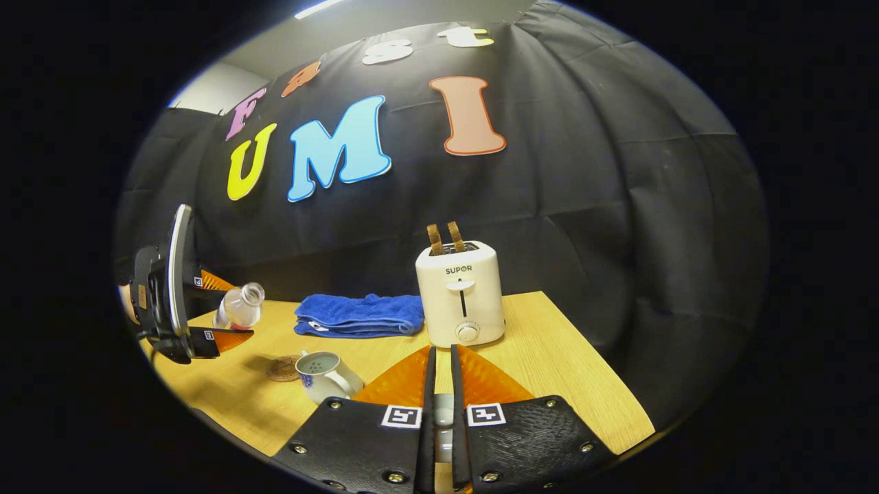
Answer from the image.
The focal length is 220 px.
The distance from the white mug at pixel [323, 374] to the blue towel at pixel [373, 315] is 0.245 m.
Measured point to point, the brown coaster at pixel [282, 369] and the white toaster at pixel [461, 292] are 0.326 m apart.
